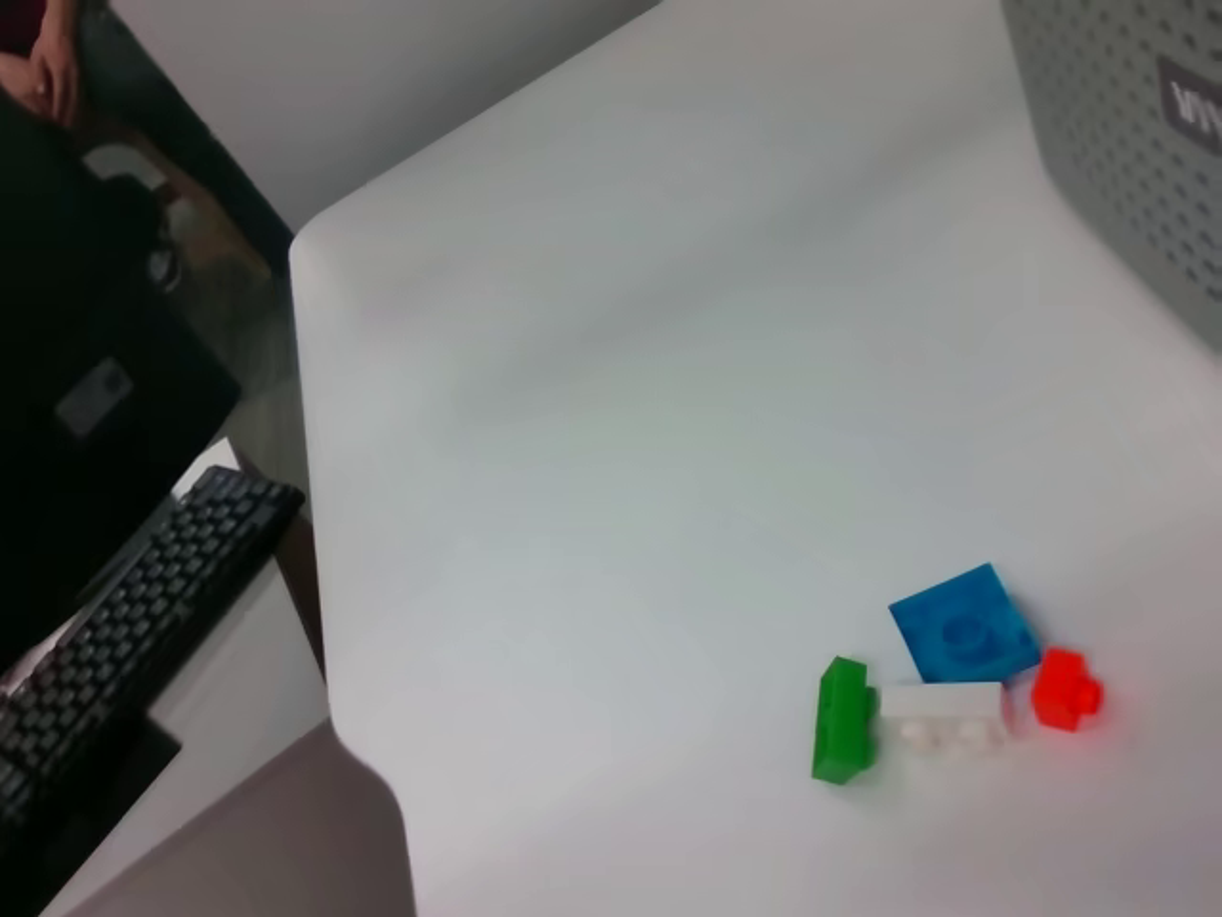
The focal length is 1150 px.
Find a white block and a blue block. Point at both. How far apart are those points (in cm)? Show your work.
White block: at (936, 717), depth ≈ 30.8 cm
Blue block: at (965, 631), depth ≈ 32.4 cm
Offset in the image plane ≈ 2.4 cm
Depth offset = 32.4 - 30.8 = 1.6 cm
Total distance = √(offset in the image plane² + depth offset²) = √(2.4² + 1.6²) = 2.9 cm
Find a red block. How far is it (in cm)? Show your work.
Location: (1066, 696)
Edges: (1057, 726), (1079, 653)
Span in the image = √((1079 - 1057)² + (726 - 653)²) = 76 px
Real span ≈ 2.0 cm
Depth = focal length · real span / span in the image = 1150 · 2.0 / 76 = 30.3 cm
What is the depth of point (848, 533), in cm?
37.4
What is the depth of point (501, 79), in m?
0.72
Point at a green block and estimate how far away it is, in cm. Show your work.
Location: (846, 702)
Edges: (841, 784), (851, 660)
Span in the image = √((851 - 841)² + (784 - 660)²) = 124 px
Real span ≈ 3.4 cm
Depth = focal length · real span / span in the image = 1150 · 3.4 / 124 = 31.5 cm
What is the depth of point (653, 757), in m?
0.35
